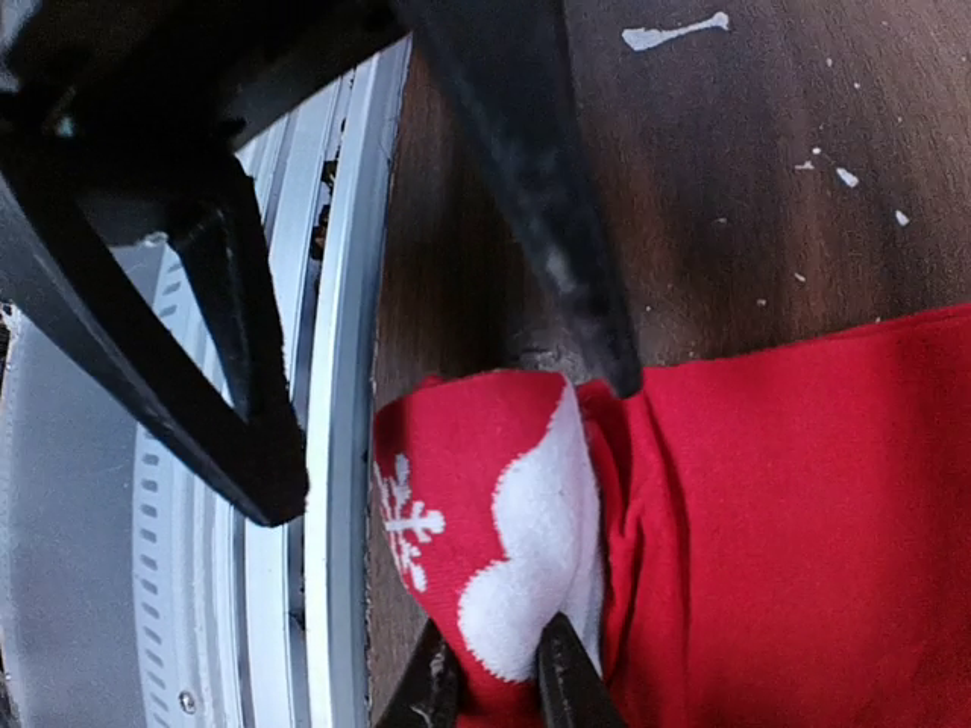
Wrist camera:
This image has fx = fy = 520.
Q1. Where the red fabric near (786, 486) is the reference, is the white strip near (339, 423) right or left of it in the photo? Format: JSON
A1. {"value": "left"}

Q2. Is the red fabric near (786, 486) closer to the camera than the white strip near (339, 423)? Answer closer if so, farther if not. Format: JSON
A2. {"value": "closer"}

